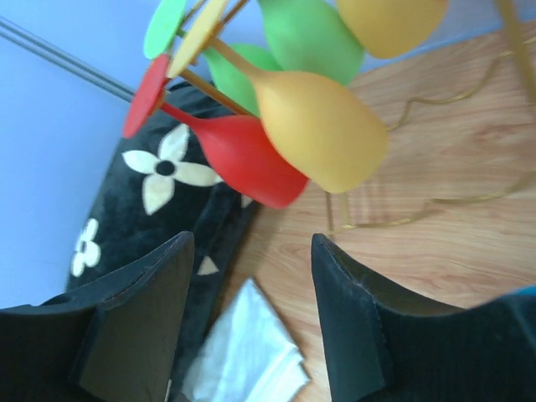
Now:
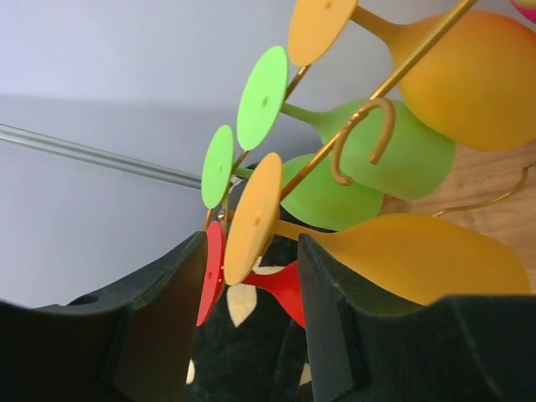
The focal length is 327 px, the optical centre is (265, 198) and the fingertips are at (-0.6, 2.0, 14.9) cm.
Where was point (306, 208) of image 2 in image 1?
[236, 85]
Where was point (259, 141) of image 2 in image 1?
out of view
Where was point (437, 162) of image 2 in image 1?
[347, 62]
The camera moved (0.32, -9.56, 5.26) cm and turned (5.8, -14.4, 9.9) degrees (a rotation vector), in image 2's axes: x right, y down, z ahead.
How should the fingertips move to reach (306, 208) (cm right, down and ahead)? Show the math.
In image 1: (236, 85)
Lens distortion: small
Corrected for the turn = (236, 85) rotated by (-5.8, 14.4, -9.9) degrees = (302, 120)
Parallax in y = 120 - 208 = -88 px
Pixels from centre = 120 - 198 = -78 px
Depth = (focal length · move down - pixels from centre · move ahead) / parallax = (327 · (-9.56) - (-78) · 5.26) / (-88) = (-3126.12 - (-410.28)) / (-88) = -2715.84 / (-88) = 30.9 cm
Right of the camera = (x - centre x) · depth / focal length = (306 - 265) · 30.9 / 327 = 3.9 cm
Down from the camera = (y - centre y) · depth / focal length = (208 - 198) · 30.9 / 327 = 0.9 cm
Offset = (right, down, depth) - fingertips = (3.9, 0.9, 30.9) - (-0.6, 2.0, 14.9) = (4.5, -1.1, 16.0) cm
Would closing now pinch that exact spot? no
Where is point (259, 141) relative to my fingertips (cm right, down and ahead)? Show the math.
In image 1: out of view, so can't triangulate
Estimated depth ≈ 22.0 cm
Right of the camera = (x - centre x) · depth / focal length = (259 - 265) · 22.0 / 327 = -0.4 cm
Down from the camera = (y - centre y) · depth / focal length = (141 - 198) · 22.0 / 327 = -3.8 cm
Offset = (right, down, depth) - fingertips = (-0.4, -3.8, 22.0) - (-0.6, 2.0, 14.9) = (0.2, -5.8, 7.1) cm
Would closing now pinch that exact spot? no
